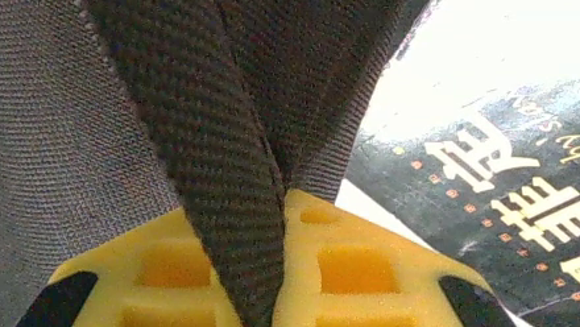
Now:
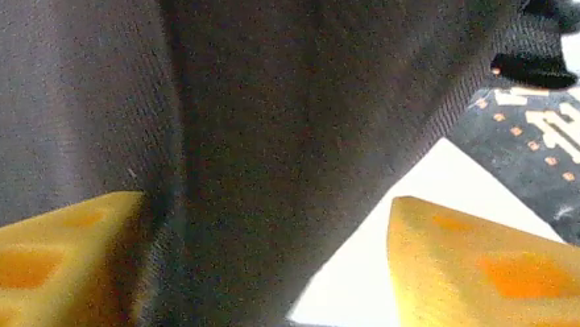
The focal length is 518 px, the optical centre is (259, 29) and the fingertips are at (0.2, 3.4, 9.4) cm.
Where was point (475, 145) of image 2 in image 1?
[375, 183]
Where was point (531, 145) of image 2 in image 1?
[432, 178]
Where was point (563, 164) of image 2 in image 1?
[464, 195]
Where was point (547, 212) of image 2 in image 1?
[452, 249]
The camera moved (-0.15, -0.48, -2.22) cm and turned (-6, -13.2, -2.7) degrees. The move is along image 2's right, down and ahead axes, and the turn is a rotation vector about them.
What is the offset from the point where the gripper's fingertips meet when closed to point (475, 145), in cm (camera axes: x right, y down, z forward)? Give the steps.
In image 1: (375, 183)
Lens distortion: small
Without the rotation = (375, 183) rotated by (6, 13.2, 2.7) degrees = (498, 144)
Shift in x = 498 - 475 = 23 px
Pixels from centre = 498 - 259 = 239 px
Depth = (focal length * move right - pixels from centre * move ahead) / shift = (518 * (-0.15) - 239 * (-2.22)) / 23 = (-77.7 - (-530.58)) / 23 = 452.88 / 23 = 19.7 cm
Right of the camera = (x - centre x) * depth / focal length = (475 - 259) * 19.7 / 518 = 8.2 cm
Down from the camera = (y - centre y) * depth / focal length = (145 - 29) * 19.7 / 518 = 4.4 cm
Offset = (right, down, depth) - fingertips = (8.2, 4.4, 19.7) - (0.2, 3.4, 9.4) = (8.0, 1.0, 10.3) cm
Between the fingers? no
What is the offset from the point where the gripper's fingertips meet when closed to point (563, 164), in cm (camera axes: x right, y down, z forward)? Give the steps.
In image 1: (464, 195)
Lens distortion: small
Without the rotation = (464, 195) rotated by (6, 13.2, 2.7) degrees = (601, 167)
Shift in x = 601 - 563 = 38 px
Pixels from centre = 601 - 259 = 342 px
Depth = (focal length * move right - pixels from centre * move ahead) / shift = (518 * (-0.15) - 342 * (-2.22)) / 38 = (-77.7 - (-759.24)) / 38 = 681.54 / 38 = 17.9 cm
Right of the camera = (x - centre x) * depth / focal length = (563 - 259) * 17.9 / 518 = 10.5 cm
Down from the camera = (y - centre y) * depth / focal length = (164 - 29) * 17.9 / 518 = 4.7 cm
Offset = (right, down, depth) - fingertips = (10.5, 4.7, 17.9) - (0.2, 3.4, 9.4) = (10.3, 1.3, 8.5) cm
Between the fingers? no
